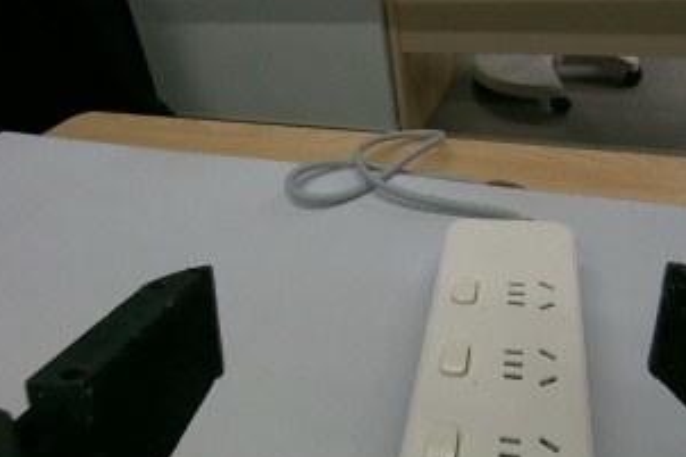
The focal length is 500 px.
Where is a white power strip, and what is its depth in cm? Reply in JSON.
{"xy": [498, 449], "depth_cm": 18.4}
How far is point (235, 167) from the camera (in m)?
0.43
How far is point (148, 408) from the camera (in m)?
0.07
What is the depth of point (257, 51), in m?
1.54
